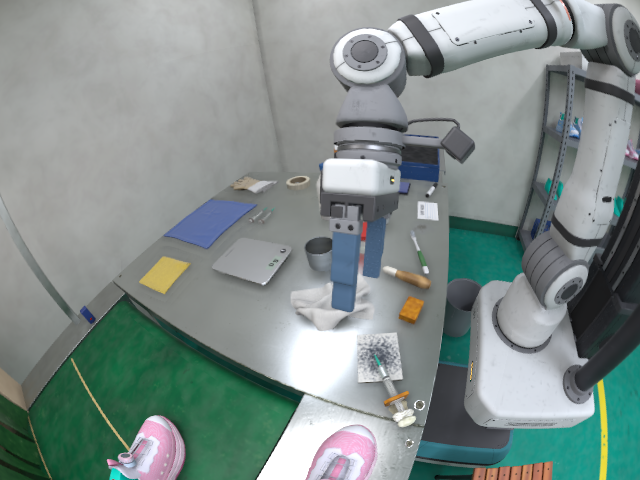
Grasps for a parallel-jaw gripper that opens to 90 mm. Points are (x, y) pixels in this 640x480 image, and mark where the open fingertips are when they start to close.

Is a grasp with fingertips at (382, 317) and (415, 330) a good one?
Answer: No

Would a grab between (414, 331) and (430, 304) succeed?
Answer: No

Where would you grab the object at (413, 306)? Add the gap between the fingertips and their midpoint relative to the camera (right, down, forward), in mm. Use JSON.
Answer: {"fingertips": [[399, 307], [423, 316]], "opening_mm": 60, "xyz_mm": [206, 163, 534]}

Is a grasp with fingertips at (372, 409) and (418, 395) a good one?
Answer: Yes

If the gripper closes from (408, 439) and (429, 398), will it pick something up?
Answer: No

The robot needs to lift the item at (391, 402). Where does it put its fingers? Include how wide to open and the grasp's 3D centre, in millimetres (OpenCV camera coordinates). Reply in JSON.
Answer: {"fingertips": [[389, 431], [411, 390]], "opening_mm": 87, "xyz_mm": [141, 298, 359]}

